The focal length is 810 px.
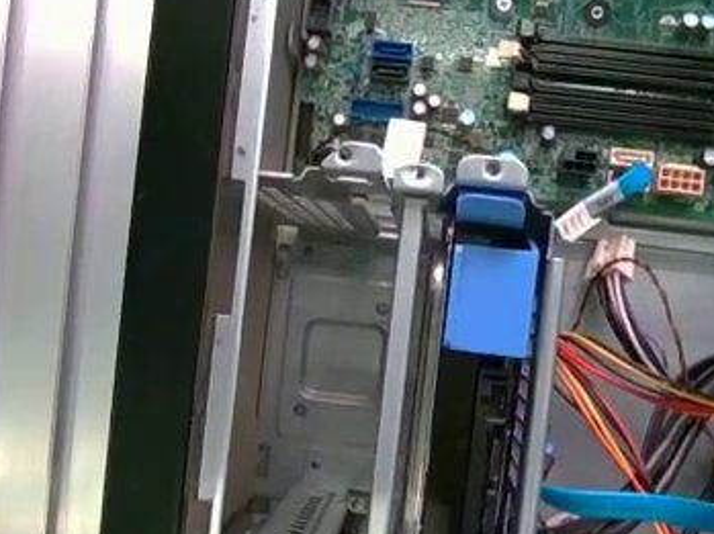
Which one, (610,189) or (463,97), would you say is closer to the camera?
(610,189)

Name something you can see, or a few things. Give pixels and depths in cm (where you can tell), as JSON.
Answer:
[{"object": "flat blue cable", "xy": [682, 508]}, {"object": "motherboard", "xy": [672, 52], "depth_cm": 32.5}, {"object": "metal cage", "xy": [314, 361], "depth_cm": 35.5}, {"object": "disk", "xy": [471, 473], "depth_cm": 19.9}]

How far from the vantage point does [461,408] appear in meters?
0.20

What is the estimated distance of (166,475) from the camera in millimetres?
186

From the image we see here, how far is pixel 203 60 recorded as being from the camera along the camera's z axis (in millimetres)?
190

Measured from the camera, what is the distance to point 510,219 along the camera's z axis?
0.19 meters

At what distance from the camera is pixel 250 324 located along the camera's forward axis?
0.33 meters

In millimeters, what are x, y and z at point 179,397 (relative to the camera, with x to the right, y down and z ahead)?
(-41, 30, 187)

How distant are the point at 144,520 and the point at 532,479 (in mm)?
96

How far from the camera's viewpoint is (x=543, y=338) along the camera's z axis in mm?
205

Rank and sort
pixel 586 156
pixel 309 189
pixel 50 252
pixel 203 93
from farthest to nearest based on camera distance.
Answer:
pixel 50 252, pixel 586 156, pixel 309 189, pixel 203 93

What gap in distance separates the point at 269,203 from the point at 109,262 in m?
0.13

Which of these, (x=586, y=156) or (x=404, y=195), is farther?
(x=586, y=156)

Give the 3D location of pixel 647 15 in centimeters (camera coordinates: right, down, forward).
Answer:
(12.0, -10.4, 33.4)

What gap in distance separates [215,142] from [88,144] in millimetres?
206

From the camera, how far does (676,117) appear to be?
326 millimetres

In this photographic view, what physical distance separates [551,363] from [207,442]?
0.09 metres

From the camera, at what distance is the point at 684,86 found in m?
0.33
